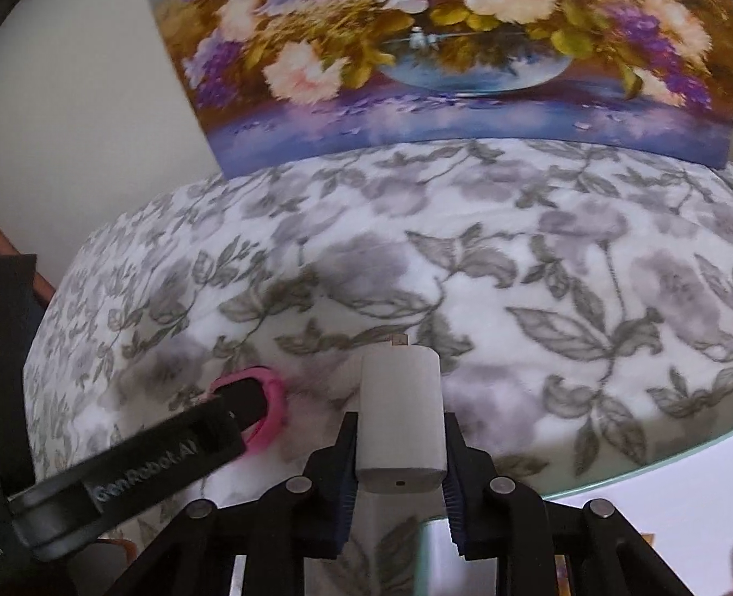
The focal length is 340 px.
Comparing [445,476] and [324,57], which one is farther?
[324,57]

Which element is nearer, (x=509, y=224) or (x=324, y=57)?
(x=509, y=224)

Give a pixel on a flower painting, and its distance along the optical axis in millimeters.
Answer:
(444, 47), 221 millimeters

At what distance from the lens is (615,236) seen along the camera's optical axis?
177mm

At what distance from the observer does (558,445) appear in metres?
0.125

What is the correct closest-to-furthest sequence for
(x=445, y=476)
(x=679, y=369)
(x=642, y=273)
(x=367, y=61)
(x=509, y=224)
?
1. (x=445, y=476)
2. (x=679, y=369)
3. (x=642, y=273)
4. (x=509, y=224)
5. (x=367, y=61)

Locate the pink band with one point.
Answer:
[272,405]

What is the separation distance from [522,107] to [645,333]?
216 mm

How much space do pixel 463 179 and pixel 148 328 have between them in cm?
30.6

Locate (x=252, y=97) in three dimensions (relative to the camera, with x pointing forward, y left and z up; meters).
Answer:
(0.294, 0.123, 0.213)

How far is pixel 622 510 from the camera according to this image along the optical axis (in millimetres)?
94

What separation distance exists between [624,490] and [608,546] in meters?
0.095

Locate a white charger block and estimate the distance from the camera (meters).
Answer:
(399, 419), 0.093 meters

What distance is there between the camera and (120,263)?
37.8 centimetres

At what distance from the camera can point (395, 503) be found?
0.441 feet

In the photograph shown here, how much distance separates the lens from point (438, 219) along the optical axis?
0.226 meters

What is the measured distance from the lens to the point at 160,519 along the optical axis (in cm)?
15.9

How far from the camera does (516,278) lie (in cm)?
18.2

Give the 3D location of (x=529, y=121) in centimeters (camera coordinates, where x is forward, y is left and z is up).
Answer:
(24.7, -14.1, 16.5)

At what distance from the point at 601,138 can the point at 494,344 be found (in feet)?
0.786
